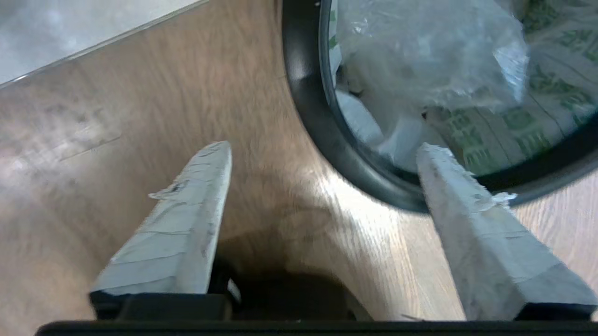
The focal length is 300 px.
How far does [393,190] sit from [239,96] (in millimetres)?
361

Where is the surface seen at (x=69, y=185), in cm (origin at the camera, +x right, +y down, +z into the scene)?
(-41.5, 3.4, 53.6)

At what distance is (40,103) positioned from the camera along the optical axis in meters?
0.473

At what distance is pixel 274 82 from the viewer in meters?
0.468

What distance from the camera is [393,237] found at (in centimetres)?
61.8

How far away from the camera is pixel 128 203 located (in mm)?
556

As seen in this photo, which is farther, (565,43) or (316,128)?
(565,43)

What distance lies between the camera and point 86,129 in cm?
49.2

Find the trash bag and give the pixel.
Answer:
[420,56]

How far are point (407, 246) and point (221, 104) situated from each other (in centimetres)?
46.2

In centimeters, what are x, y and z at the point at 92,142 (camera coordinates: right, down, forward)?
(-34.9, -4.1, 50.2)

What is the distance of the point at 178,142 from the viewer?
50.7 centimetres

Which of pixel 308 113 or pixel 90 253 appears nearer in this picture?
pixel 308 113

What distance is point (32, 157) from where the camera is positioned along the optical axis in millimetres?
511

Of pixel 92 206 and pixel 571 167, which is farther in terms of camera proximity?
pixel 92 206

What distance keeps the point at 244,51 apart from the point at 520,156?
378mm

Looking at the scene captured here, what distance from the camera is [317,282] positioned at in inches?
24.31

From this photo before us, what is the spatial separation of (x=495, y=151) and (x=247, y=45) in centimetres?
36.2
